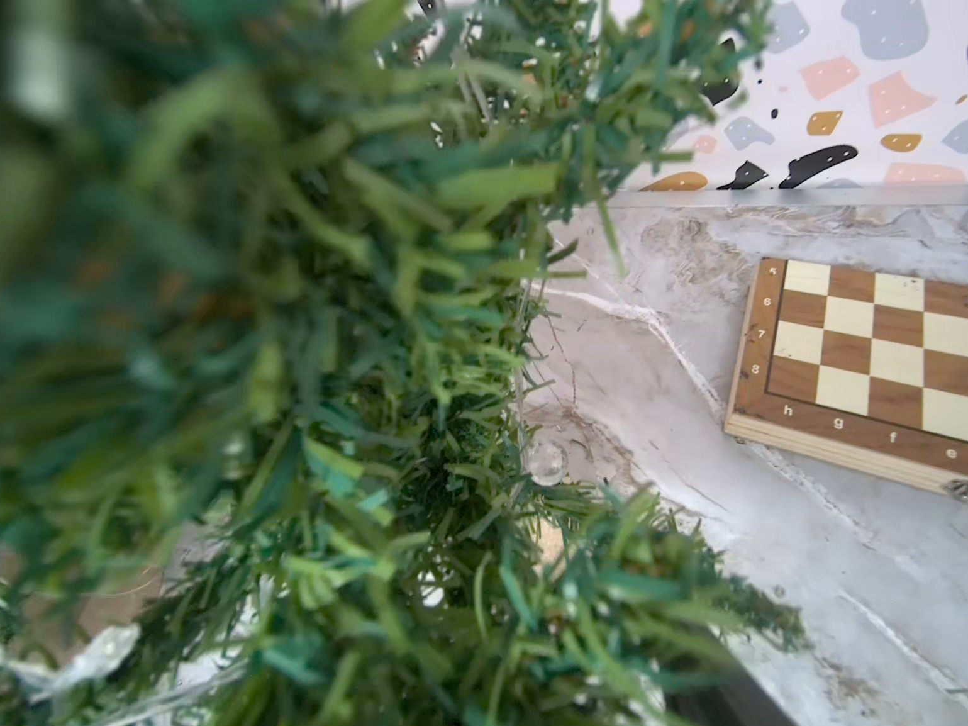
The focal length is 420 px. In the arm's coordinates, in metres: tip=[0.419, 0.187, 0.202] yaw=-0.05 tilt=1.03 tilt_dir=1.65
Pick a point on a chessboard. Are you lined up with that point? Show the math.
Chessboard: pixel (953, 389)
Going straight down, the gripper lands at: (578, 641)
Offset right in the picture: about 0.221 m
Offset up in the picture: about 0.115 m
Picture right, in the arm's axes = (cos(yaw), sin(yaw)) = (cos(-0.05), sin(-0.05)) = (0.999, -0.050)
Picture up, in the arm's axes = (-sin(yaw), cos(yaw)) = (0.050, 0.999)
Move = offset right * picture right + offset up * picture up = 0.221 * (0.999, -0.050) + 0.115 * (0.050, 0.999) = (0.227, 0.104) m
New position = tip + move = (0.419, 0.187) + (0.227, 0.104) = (0.646, 0.291) m
Distance to move = sqrt(0.227^2 + 0.104^2) = 0.250 m
Lined up (within 0.02 m)? 0.250 >= 0.02, so no
